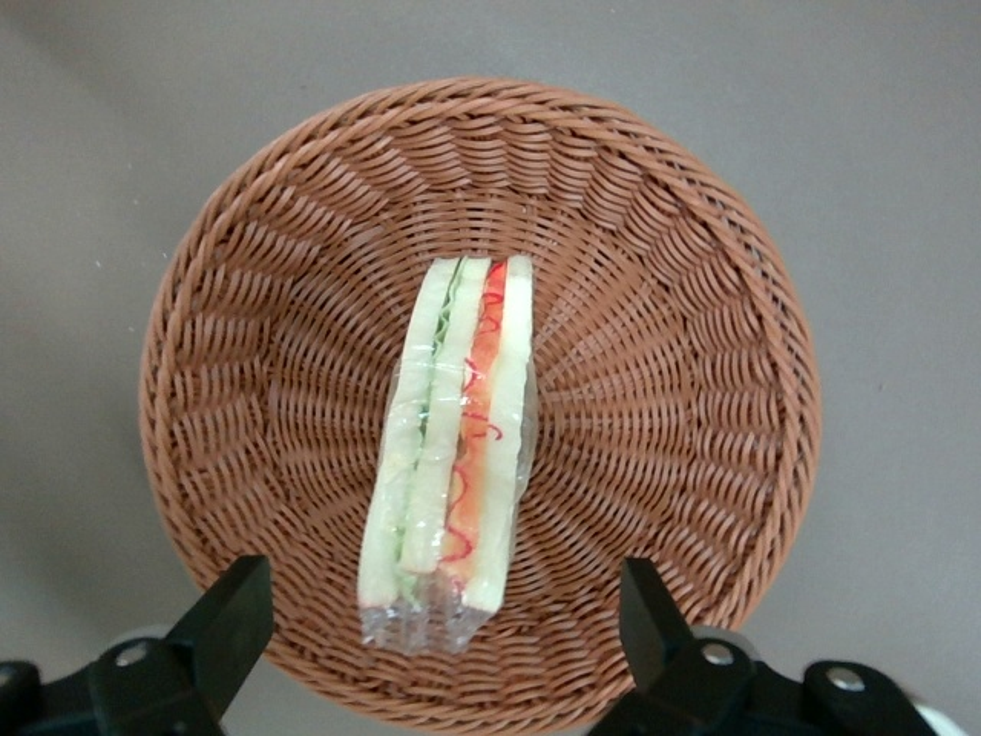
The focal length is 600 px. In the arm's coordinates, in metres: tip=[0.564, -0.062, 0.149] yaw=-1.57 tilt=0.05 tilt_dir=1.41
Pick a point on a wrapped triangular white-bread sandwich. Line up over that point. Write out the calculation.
Wrapped triangular white-bread sandwich: pixel (452, 446)
Going straight down, the gripper lands at: (462, 518)
Error right in the image: about -0.005 m
Error up in the image: about 0.019 m
Image right, in the arm's axes = (cos(yaw), sin(yaw)) = (cos(-1.57), sin(-1.57)) = (0.001, -1.000)
Image up, in the arm's axes = (-sin(yaw), cos(yaw)) = (1.000, 0.001)
Move = error right * image right + error up * image up = -0.005 * (0.001, -1.000) + 0.019 * (1.000, 0.001) = (0.019, 0.005) m
New position = tip + move = (0.564, -0.062) + (0.019, 0.005) = (0.583, -0.057) m
Length of the move = sqrt(0.019^2 + 0.005^2) = 0.01965 m
Lined up to begin with (within 0.02 m)? 0.01965 < 0.02, so yes
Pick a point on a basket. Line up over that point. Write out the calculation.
Basket: pixel (307, 215)
Going straight down, the gripper lands at: (462, 518)
Error right in the image: about -0.075 m
Error up in the image: about 0.107 m
Image right, in the arm's axes = (cos(yaw), sin(yaw)) = (cos(-1.57), sin(-1.57)) = (0.001, -1.000)
Image up, in the arm's axes = (-sin(yaw), cos(yaw)) = (1.000, 0.001)
Move = error right * image right + error up * image up = -0.075 * (0.001, -1.000) + 0.107 * (1.000, 0.001) = (0.107, 0.075) m
New position = tip + move = (0.564, -0.062) + (0.107, 0.075) = (0.671, 0.013) m
Length of the move = sqrt(0.107^2 + 0.075^2) = 0.131 m
Lined up to begin with (within 0.02 m)? 0.131 >= 0.02, so no
